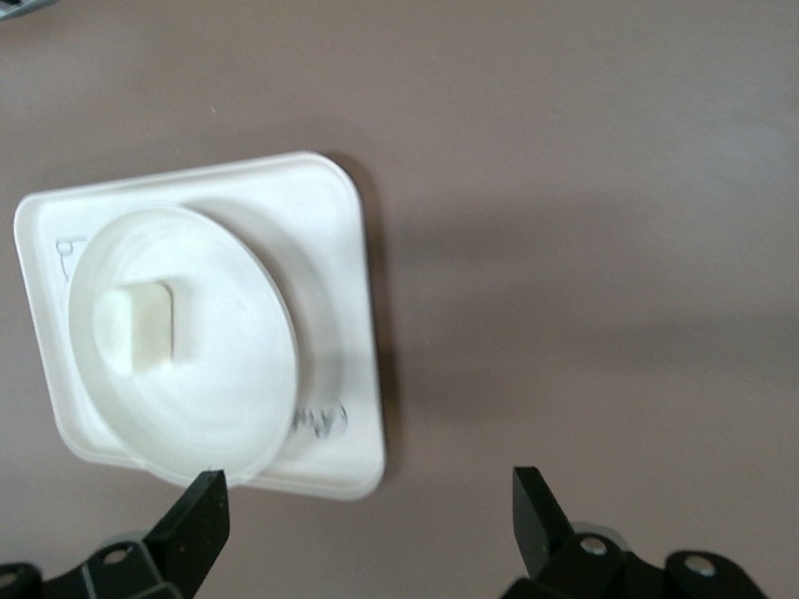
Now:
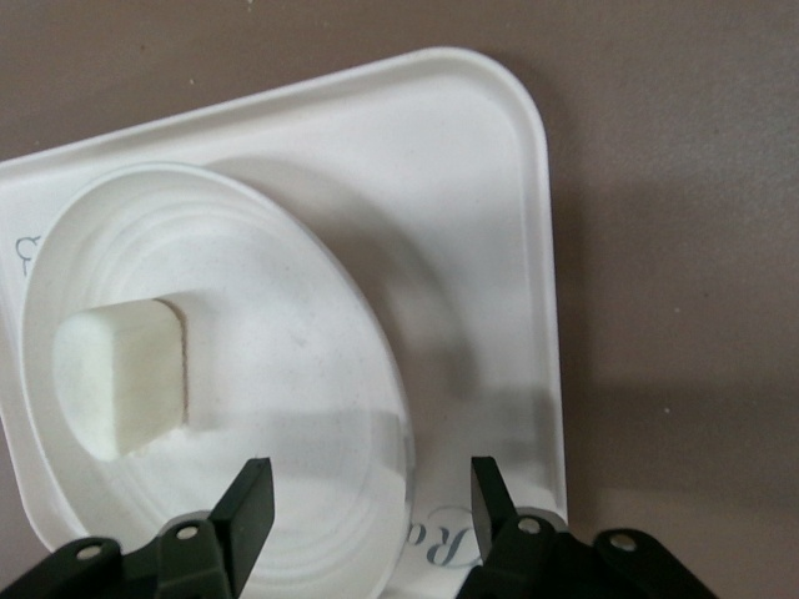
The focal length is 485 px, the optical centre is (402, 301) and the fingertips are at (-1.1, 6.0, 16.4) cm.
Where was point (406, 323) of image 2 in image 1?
[300, 298]
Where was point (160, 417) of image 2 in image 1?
[157, 351]
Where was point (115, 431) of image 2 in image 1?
[131, 357]
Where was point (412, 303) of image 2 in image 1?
[302, 285]
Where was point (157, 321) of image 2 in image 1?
[157, 294]
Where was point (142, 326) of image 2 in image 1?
[149, 297]
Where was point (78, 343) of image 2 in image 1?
[111, 305]
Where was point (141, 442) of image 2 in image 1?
[145, 366]
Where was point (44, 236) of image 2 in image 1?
[85, 241]
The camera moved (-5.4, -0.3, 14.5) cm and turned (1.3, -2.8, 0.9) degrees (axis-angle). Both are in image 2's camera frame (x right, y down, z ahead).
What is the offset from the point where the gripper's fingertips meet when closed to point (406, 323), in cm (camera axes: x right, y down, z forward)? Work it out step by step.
Match in image 1: (300, 298)
Lens distortion: small
Corrected for the turn = (300, 298) rotated by (-1.3, 2.8, -0.9) degrees = (325, 310)
Disparity in x = 325 − 406 = -81 px
Pixels from centre = 325 − 402 = -77 px
Depth = (focal length × move right − pixels from centre × move ahead) ÷ disparity = (485 × (-5.4) − (-77) × 14.5) ÷ (-81) = (-2619 − (-1116.5)) ÷ (-81) = -1502.5 ÷ (-81) = 18.5 cm
Right of the camera = (x − centre x) × depth ÷ focal length = (406 − 402) × 18.5 ÷ 485 = 0.2 cm
Down from the camera = (y − centre y) × depth ÷ focal length = (323 − 301) × 18.5 ÷ 485 = 0.8 cm
From the fingertips = (right, down, depth) − fingertips = (0.2, 0.8, 18.5) − (-1.1, 6.0, 16.4) = (1.3, -5.2, 2.1) cm
Between the fingers? no
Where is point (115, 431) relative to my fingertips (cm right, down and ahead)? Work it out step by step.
Match in image 1: (131, 357)
Lens distortion: small
Corrected for the turn = (131, 357) rotated by (-1.3, 2.8, -0.9) degrees = (162, 371)
Disparity in y = 371 − 431 = -60 px
Pixels from centre = 371 − 301 = 70 px
Depth = (focal length × move down − pixels from centre × move ahead) ÷ disparity = (485 × (-0.3) − 70 × 14.5) ÷ (-60) = (-145.5 − 1015) ÷ (-60) = -1160.5 ÷ (-60) = 19.3 cm
Right of the camera ≈ -11.6 cm
Down from the camera ≈ 5.2 cm
From the fingertips = (right, down, depth) − fingertips = (-11.6, 5.2, 19.3) − (-1.1, 6.0, 16.4) = (-10.5, -0.8, 2.9) cm
Between the fingers? no
